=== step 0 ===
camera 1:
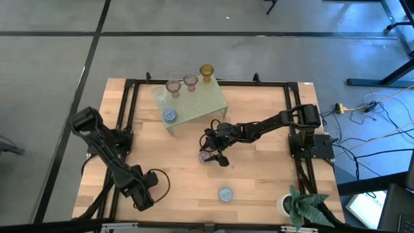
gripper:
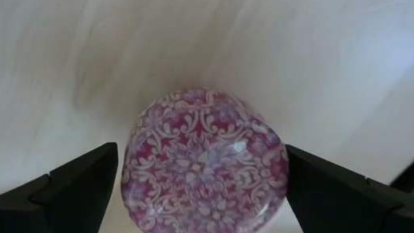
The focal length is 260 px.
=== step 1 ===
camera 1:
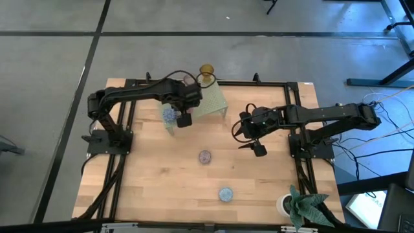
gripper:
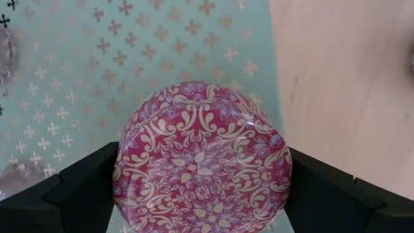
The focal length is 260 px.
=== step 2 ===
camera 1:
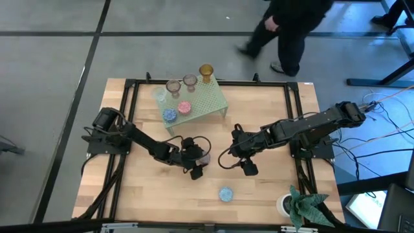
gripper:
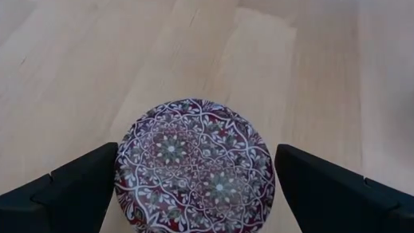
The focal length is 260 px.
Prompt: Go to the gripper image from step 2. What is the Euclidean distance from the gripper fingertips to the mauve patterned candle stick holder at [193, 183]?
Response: 17 mm

